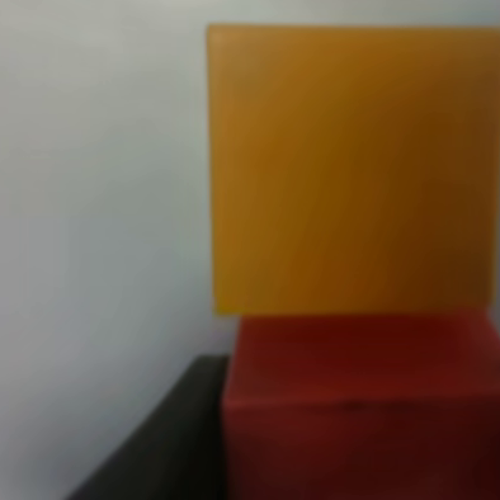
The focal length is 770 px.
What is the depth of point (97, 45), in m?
0.136
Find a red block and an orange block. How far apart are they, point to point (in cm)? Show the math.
Red block: pixel (354, 407), depth ~ 10.7 cm
Orange block: pixel (354, 137), depth ~ 10.5 cm
Gap in the image plane ~ 3.7 cm
Depth gap = 10.7 - 10.5 = 0.2 cm
Distance = sqrt(gap in the image plane**2 + depth gap**2) = sqrt(3.7**2 + 0.2**2) = 3.7 cm
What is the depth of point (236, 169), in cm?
10.5
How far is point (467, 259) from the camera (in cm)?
11.1
